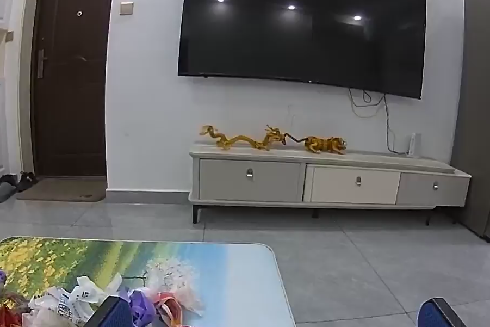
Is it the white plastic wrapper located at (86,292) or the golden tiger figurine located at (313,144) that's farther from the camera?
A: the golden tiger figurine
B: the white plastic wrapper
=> A
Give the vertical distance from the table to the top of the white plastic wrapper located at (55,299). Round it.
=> 5 cm
